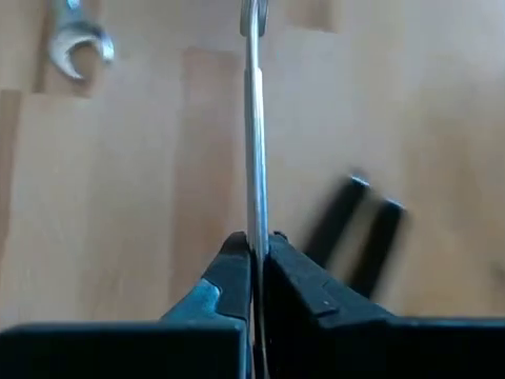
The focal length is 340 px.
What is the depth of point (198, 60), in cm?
18.4
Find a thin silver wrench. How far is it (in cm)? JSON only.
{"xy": [78, 32], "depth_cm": 17.2}
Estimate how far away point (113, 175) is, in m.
0.171
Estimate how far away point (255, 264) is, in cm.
8.7
